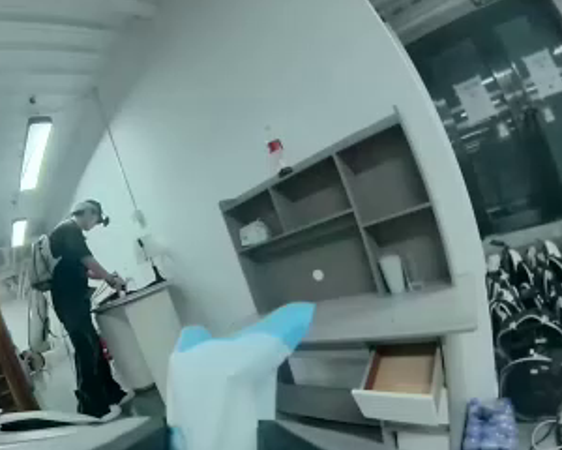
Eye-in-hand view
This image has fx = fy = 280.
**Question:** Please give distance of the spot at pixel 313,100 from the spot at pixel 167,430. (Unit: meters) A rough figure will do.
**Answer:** 1.3 metres.

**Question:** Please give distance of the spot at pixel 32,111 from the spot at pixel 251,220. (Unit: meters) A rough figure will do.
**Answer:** 2.3 metres.

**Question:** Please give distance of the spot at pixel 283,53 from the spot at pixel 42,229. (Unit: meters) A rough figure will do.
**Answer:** 4.7 metres.

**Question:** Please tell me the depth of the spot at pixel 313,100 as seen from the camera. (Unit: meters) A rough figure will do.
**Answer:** 1.2 metres.

